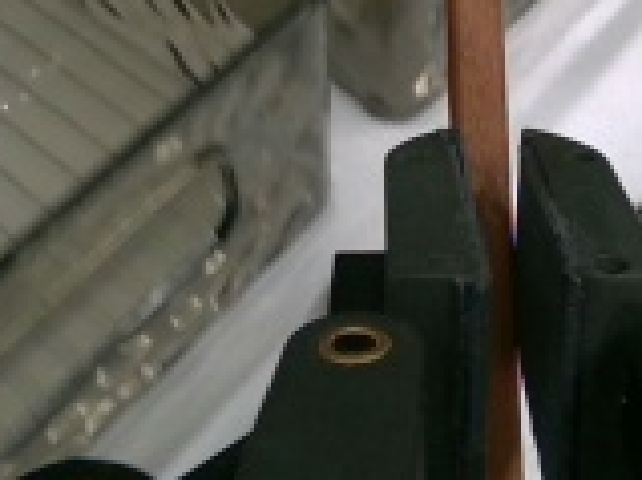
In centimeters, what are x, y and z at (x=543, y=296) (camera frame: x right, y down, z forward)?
(2.2, 0.5, 8.4)

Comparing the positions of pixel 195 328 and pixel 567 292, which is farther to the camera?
pixel 195 328

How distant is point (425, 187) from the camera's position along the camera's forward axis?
9.1 centimetres

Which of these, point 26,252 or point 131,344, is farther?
point 131,344

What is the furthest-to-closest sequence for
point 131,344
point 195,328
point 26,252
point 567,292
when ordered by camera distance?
point 195,328 → point 131,344 → point 26,252 → point 567,292

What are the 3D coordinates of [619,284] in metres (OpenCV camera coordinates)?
(0.026, 0.004, 0.075)

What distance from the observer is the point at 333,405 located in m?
0.066

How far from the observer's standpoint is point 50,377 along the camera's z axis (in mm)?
157

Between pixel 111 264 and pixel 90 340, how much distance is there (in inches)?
0.76

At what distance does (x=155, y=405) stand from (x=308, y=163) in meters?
0.061

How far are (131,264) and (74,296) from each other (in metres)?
0.012

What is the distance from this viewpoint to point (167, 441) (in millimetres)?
194

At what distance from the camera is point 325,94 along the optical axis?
177 mm

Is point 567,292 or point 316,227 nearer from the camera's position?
point 567,292

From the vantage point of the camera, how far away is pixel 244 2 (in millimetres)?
184

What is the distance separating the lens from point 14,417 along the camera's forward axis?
0.155 metres

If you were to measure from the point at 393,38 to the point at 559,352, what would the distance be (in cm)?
13.4

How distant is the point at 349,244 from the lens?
0.702 feet

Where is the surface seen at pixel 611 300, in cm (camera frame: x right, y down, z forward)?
(2.5, 0.5, 7.5)

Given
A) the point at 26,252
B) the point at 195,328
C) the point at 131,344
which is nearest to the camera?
the point at 26,252

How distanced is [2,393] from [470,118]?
8.9 cm

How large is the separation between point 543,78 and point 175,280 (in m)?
0.121

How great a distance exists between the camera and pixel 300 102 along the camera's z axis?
169 mm
